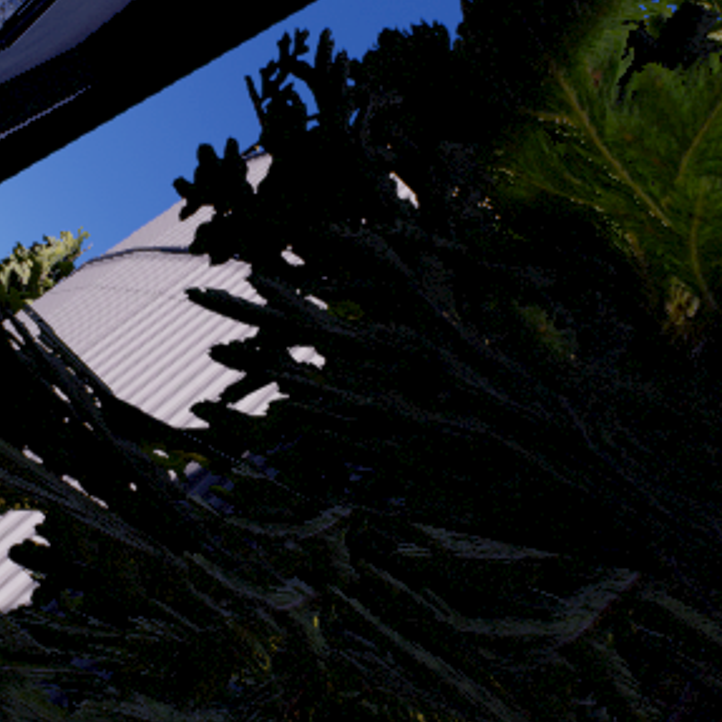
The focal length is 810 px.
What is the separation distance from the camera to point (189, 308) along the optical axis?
828cm

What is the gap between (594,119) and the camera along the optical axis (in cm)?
165

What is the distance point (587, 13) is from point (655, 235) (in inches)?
18.7

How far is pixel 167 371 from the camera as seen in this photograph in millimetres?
7439

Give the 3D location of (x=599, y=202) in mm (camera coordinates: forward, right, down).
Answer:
(1802, 483, -329)

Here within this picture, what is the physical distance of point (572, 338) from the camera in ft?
7.44

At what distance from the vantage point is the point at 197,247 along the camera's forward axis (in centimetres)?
398

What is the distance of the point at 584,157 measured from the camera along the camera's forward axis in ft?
5.66

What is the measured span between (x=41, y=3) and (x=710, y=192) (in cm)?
636

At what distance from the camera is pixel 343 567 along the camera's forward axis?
2957 millimetres

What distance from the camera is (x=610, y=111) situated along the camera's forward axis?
1626 millimetres

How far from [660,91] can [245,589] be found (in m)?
1.43

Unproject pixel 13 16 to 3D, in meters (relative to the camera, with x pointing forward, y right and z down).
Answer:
(6.50, -2.96, -2.90)

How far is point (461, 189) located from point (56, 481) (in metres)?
1.87

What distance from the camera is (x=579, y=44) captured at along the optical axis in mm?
1591

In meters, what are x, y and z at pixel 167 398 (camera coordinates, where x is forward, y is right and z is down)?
(7.11, -1.80, 0.35)
